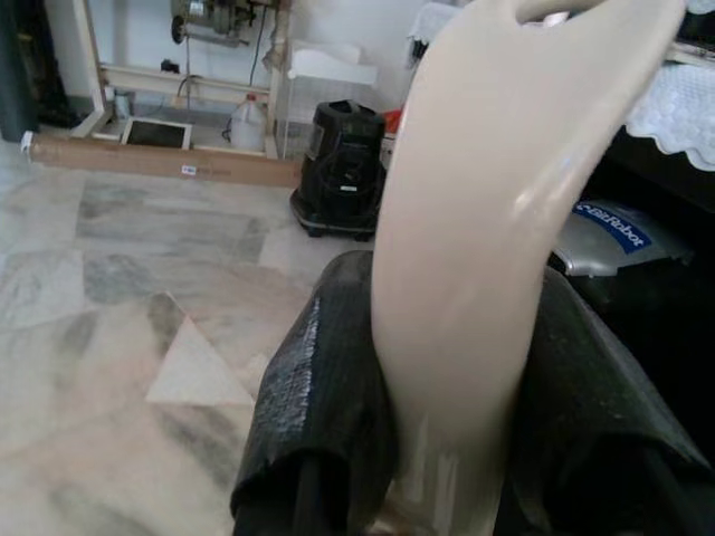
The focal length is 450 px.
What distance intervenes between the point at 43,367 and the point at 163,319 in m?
0.247

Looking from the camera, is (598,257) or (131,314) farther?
(131,314)

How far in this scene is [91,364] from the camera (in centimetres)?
92.0

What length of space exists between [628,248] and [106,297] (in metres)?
1.108

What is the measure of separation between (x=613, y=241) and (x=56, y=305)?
1157 millimetres

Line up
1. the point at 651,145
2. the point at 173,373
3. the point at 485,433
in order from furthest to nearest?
1. the point at 173,373
2. the point at 651,145
3. the point at 485,433

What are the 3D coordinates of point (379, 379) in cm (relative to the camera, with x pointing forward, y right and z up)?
(5.7, 0.3, -1.5)

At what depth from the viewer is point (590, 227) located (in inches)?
30.61

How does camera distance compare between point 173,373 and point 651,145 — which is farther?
point 173,373

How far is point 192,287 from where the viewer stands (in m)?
1.173

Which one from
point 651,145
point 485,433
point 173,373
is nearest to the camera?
point 485,433

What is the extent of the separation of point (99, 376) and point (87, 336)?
0.123 metres

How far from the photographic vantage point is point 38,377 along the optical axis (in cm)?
87.4

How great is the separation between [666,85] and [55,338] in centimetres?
121.9

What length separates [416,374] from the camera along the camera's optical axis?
62 millimetres

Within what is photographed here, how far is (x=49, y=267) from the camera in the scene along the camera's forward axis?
3.716 feet

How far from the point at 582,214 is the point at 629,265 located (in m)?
0.138

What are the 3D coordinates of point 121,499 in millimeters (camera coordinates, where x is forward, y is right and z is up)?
(740, -390, -391)

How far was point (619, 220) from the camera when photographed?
0.781 metres

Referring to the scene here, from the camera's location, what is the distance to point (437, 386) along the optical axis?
6.2cm

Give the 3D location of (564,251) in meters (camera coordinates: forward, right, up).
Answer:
(0.732, 0.335, 0.016)

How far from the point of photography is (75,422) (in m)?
0.821

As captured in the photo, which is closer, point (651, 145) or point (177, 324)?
point (651, 145)
